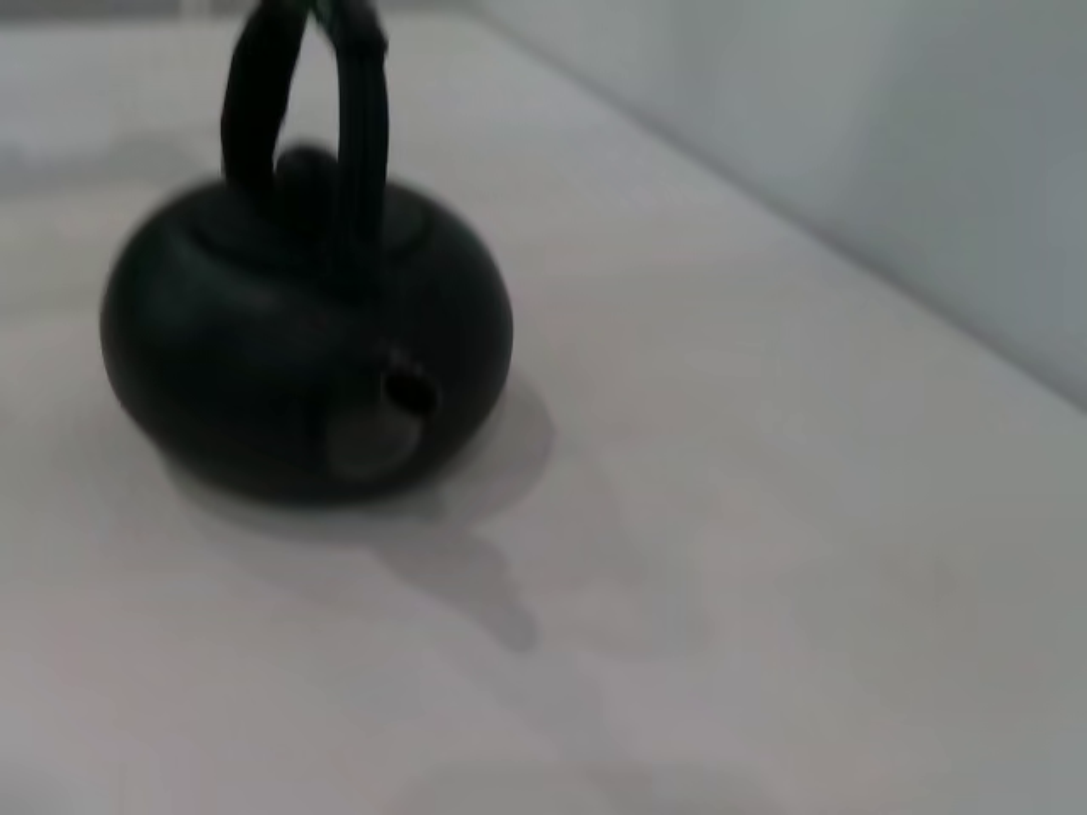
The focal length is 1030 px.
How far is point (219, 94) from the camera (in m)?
0.612
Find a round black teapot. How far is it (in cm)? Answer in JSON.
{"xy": [308, 321], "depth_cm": 28.2}
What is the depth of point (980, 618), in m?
0.320
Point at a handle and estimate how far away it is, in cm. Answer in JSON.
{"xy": [265, 55], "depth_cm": 31.1}
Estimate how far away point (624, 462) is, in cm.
36.6
